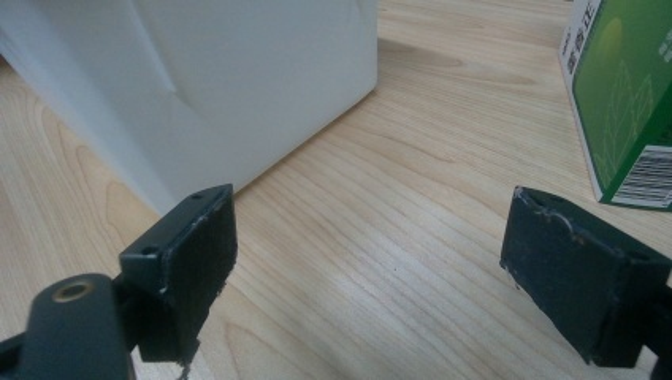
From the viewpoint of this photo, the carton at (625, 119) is 13.3 cm away.
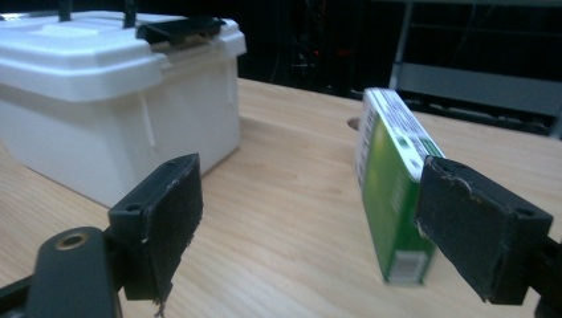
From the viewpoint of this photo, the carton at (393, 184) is 18.2 cm away.
